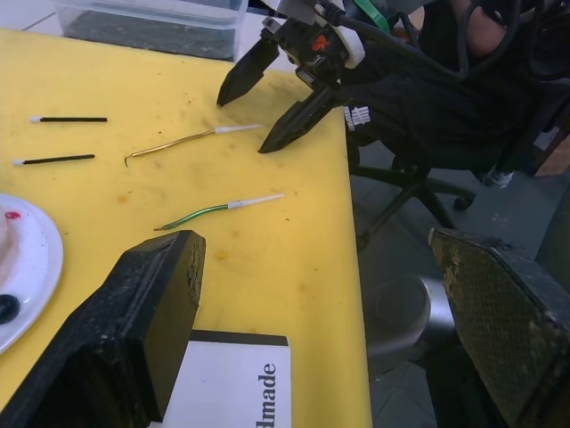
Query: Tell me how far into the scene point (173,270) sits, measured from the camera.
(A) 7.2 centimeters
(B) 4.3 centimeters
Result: A
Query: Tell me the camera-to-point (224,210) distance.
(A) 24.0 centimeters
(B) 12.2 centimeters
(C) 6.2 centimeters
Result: A
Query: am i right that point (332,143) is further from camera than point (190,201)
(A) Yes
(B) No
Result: A
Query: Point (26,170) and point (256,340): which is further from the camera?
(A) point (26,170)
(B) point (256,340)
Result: A
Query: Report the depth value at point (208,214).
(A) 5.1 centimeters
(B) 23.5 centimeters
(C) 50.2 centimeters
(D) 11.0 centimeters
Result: B
